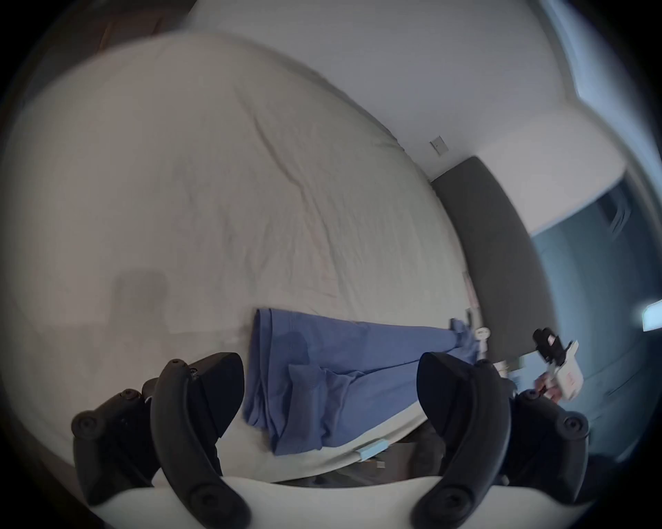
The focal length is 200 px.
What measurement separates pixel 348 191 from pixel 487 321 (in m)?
1.127

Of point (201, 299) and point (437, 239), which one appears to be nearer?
point (201, 299)

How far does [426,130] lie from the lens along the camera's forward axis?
109.9cm

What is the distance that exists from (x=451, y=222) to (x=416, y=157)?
0.586 m

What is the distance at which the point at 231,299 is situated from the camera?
0.496ft

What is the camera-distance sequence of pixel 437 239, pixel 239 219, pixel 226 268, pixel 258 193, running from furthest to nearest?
pixel 437 239, pixel 258 193, pixel 239 219, pixel 226 268

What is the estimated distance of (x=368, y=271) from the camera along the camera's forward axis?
0.302 metres

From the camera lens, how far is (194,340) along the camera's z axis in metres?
0.117

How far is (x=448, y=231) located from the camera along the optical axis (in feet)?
3.411

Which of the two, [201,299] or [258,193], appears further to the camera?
[258,193]

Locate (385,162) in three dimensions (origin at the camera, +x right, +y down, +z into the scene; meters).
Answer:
(0.206, -0.395, 0.664)

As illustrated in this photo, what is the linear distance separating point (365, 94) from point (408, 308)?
1.285 m

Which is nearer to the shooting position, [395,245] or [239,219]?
[239,219]

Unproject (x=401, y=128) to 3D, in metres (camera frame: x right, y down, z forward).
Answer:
(0.494, -0.968, 1.113)

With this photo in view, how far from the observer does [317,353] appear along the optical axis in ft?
0.610

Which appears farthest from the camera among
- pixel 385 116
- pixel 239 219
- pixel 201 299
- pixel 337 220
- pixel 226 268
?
pixel 385 116

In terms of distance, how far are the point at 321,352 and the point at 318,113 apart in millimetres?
611

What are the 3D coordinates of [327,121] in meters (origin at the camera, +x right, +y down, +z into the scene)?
(-0.011, -0.430, 0.481)

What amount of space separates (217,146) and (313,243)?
0.186m

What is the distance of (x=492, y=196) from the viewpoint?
1.014 meters

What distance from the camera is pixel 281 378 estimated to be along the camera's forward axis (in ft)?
0.493

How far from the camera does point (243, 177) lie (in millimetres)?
208

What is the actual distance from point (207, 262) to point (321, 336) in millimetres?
133
